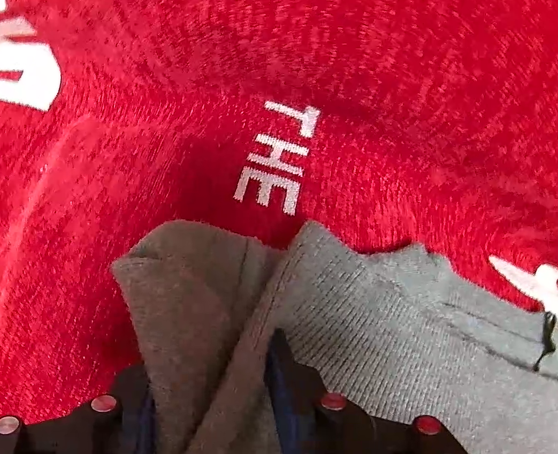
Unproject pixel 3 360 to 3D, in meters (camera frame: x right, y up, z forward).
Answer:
(-0.119, -0.058, 0.098)

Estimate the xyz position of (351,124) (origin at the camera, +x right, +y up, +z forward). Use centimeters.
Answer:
(4.1, 5.6, 17.3)

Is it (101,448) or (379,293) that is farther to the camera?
(379,293)

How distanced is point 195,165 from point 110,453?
0.148 metres

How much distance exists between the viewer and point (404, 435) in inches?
2.73

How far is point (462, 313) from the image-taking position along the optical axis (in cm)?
15.8

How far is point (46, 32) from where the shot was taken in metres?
0.147

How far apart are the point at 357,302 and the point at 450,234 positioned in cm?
9.8

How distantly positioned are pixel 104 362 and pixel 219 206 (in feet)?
0.304

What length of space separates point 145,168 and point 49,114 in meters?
0.110

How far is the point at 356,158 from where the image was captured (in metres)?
0.194

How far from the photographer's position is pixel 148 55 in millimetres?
152

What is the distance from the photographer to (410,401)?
0.121 meters

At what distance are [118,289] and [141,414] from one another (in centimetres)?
7.5

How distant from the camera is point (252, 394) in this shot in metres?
0.103

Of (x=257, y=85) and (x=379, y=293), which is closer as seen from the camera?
(x=379, y=293)

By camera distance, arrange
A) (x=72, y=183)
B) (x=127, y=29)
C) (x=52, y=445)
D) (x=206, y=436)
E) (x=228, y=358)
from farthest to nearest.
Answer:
1. (x=72, y=183)
2. (x=127, y=29)
3. (x=228, y=358)
4. (x=206, y=436)
5. (x=52, y=445)

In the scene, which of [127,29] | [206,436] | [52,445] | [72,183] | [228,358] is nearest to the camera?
[52,445]

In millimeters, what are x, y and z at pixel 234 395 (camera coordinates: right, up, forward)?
(-13, -56, 99)

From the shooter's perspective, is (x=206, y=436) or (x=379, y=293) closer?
(x=206, y=436)

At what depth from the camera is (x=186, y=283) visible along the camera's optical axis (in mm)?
120

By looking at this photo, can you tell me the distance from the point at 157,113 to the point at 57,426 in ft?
0.622

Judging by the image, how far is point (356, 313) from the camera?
13.7cm
